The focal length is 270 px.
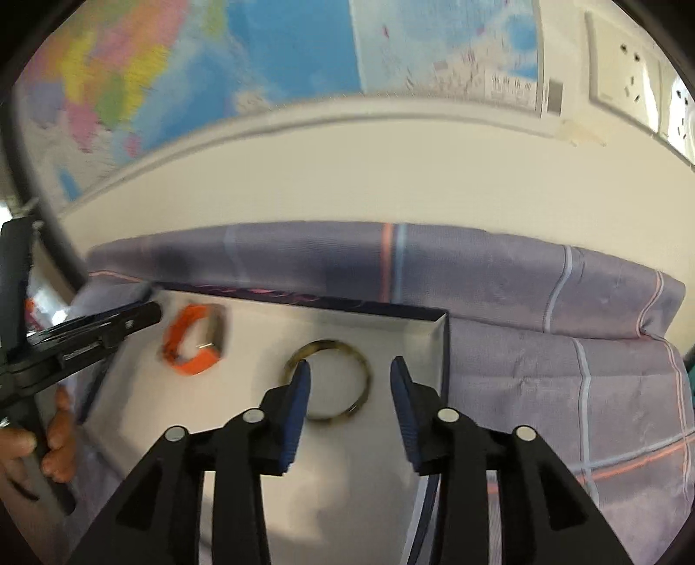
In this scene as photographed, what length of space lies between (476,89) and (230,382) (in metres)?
0.280

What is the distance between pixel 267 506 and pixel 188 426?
3.41 inches

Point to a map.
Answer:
(143, 74)

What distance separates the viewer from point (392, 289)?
244mm

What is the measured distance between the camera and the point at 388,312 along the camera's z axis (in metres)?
0.181

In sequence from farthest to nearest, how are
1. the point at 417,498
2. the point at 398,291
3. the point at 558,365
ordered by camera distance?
the point at 398,291 → the point at 558,365 → the point at 417,498

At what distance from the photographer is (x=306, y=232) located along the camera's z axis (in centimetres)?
23.6

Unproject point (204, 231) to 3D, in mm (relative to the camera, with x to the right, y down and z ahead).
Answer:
(-165, -79, 267)

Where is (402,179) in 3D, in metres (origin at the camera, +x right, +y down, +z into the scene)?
(0.043, -0.096, 0.194)

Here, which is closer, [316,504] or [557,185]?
[316,504]

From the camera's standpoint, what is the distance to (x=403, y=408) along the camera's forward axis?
0.091 m

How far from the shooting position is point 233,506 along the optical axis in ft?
0.141

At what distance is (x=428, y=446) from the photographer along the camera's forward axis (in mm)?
68

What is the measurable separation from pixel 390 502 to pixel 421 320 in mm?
121

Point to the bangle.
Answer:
(327, 380)

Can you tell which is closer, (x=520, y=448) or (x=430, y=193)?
(x=520, y=448)

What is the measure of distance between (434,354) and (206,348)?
0.168 meters

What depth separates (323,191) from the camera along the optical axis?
217 mm

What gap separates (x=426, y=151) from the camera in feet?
0.564
